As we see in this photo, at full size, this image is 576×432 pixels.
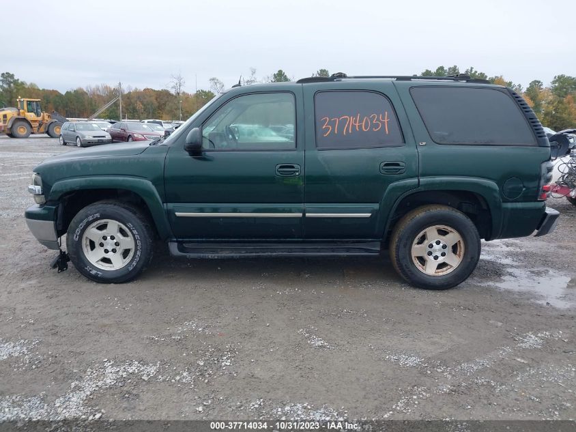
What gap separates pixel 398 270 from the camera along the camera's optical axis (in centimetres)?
435

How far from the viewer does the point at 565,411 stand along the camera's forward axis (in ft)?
8.29

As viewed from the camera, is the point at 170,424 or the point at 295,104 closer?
the point at 170,424

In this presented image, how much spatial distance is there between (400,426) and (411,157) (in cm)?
243

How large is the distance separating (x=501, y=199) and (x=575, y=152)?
5.12m

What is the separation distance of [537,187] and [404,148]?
1.28 meters

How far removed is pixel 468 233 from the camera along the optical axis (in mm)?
4217

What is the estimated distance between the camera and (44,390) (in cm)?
271

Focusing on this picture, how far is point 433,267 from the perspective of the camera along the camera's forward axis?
171 inches

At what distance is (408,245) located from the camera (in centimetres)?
428

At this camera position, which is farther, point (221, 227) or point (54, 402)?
point (221, 227)

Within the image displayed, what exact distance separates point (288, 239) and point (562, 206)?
6905mm

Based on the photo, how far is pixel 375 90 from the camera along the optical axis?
4277 mm

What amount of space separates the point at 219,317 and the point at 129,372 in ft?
3.07

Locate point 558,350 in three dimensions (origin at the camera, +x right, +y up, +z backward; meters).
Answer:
(1.92, -0.96, -3.23)

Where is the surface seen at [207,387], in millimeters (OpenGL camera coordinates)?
(-486, -1033, -2729)

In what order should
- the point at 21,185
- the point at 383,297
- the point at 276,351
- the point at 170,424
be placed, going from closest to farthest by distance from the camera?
the point at 170,424 < the point at 276,351 < the point at 383,297 < the point at 21,185

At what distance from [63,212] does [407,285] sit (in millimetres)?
3440

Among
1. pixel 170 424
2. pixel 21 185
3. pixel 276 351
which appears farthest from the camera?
pixel 21 185

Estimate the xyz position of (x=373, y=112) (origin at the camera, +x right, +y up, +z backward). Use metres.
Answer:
(0.80, 0.97, -4.23)

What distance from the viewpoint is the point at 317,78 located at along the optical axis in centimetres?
444

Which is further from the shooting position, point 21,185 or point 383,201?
point 21,185

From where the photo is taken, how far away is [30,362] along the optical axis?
118 inches
